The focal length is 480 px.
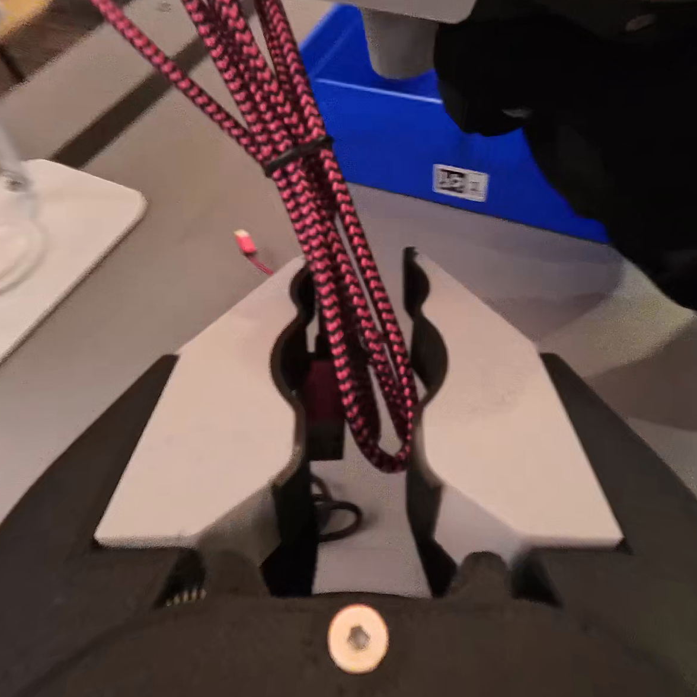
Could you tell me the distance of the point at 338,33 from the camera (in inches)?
15.17

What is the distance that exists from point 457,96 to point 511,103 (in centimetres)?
1.9

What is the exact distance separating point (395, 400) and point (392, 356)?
1.0 centimetres

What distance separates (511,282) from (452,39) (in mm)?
249

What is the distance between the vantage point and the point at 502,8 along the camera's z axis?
95 millimetres

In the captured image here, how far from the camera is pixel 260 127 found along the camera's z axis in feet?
0.32

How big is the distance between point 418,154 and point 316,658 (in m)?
0.35

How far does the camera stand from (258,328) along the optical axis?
0.10m

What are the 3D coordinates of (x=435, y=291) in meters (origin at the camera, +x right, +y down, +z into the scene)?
(0.021, -0.014, 0.111)

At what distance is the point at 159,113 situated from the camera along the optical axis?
0.50 meters

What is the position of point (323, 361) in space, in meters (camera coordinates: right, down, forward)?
(-0.006, 0.002, 0.112)

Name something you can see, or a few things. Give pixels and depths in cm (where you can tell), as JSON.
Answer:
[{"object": "dark red plug", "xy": [322, 385], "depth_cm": 11.0}, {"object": "red-and-black braided USB-C cable", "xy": [285, 133]}, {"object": "blue bin", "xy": [408, 133], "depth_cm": 33.4}]

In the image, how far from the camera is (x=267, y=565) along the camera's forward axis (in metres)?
0.27

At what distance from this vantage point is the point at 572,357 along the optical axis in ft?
1.04

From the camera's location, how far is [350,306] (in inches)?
4.19
